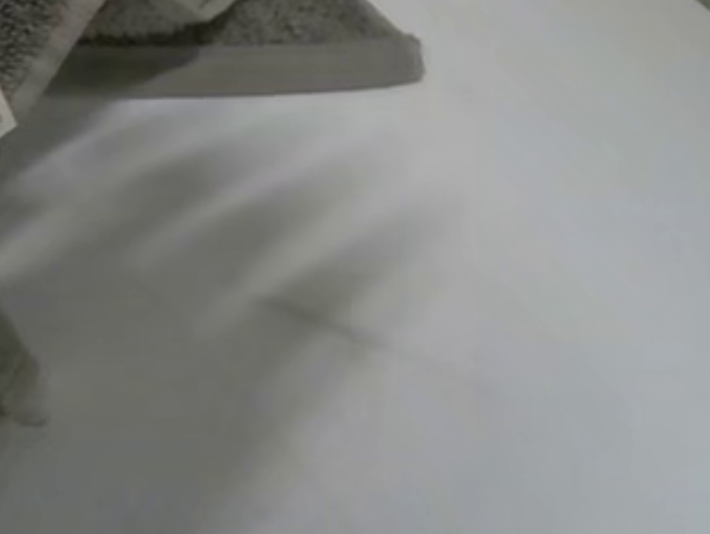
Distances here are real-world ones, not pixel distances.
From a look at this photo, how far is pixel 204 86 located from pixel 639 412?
173mm

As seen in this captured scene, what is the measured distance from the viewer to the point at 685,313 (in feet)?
1.221

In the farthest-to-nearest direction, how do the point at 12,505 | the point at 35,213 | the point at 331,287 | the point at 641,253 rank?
1. the point at 641,253
2. the point at 331,287
3. the point at 35,213
4. the point at 12,505

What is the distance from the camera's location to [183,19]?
26.6 centimetres

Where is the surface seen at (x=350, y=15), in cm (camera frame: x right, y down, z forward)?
(-0.1, -9.9, 35.5)

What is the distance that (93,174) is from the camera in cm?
24.1

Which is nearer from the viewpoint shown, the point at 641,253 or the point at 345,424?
the point at 345,424

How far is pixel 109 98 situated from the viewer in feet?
0.864

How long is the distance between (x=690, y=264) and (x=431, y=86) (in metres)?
0.128

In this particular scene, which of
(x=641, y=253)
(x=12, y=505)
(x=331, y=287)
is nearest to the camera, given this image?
(x=12, y=505)

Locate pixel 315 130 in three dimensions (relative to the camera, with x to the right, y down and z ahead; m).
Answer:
(-0.014, -0.047, 0.312)

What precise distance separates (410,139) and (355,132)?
25 millimetres

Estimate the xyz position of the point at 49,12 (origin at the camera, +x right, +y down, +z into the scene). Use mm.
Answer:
(-72, -60, 203)

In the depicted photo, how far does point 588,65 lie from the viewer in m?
0.473

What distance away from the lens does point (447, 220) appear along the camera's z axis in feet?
1.057

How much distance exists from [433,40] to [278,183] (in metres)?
0.148

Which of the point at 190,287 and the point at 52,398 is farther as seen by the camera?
the point at 190,287

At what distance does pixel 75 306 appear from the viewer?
0.701 ft

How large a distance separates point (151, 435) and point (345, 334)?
0.073m

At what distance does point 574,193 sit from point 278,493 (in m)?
0.211

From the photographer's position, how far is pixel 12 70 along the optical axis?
8.05 inches

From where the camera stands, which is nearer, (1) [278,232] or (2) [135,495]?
(2) [135,495]

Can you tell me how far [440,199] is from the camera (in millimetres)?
327
